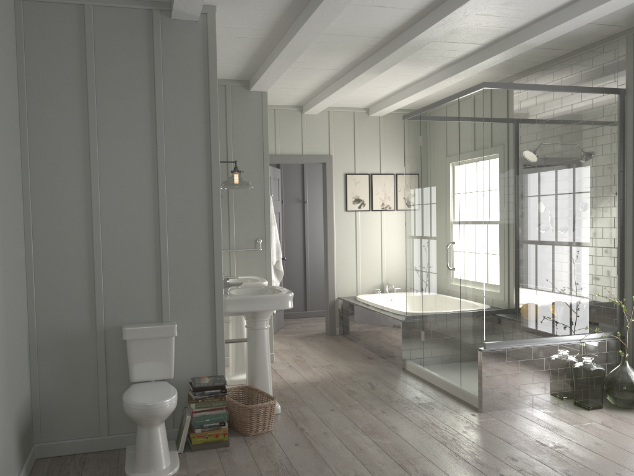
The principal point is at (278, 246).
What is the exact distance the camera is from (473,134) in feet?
13.2

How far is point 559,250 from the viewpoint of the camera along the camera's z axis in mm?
4091

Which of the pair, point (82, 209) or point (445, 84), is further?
point (445, 84)

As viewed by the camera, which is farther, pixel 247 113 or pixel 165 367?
pixel 247 113

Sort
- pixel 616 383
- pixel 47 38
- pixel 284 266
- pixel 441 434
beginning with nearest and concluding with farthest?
pixel 47 38, pixel 441 434, pixel 616 383, pixel 284 266

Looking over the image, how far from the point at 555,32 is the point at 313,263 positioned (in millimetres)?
4754

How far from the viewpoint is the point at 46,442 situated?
333 centimetres

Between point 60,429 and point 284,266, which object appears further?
point 284,266

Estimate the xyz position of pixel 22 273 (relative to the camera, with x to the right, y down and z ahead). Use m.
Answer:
(-1.49, 0.15, 3.18)

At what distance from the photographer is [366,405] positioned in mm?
4145

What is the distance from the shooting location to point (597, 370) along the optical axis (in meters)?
3.92

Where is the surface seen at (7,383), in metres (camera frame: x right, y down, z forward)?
(-1.36, 0.69, 2.74)

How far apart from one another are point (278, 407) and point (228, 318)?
60.3 inches

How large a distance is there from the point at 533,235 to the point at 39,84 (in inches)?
138

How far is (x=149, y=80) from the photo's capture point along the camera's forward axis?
3.41 m

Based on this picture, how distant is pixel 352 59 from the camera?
4.70m

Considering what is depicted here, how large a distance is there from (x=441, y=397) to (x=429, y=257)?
116 centimetres

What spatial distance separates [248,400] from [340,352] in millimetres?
2045

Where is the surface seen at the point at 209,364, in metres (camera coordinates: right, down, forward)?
(-0.45, 0.77, 3.57)

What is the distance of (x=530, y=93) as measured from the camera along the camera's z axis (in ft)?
13.1

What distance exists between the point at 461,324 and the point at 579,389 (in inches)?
36.6

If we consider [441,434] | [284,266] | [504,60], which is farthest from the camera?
[284,266]

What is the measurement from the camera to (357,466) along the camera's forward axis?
3123 millimetres
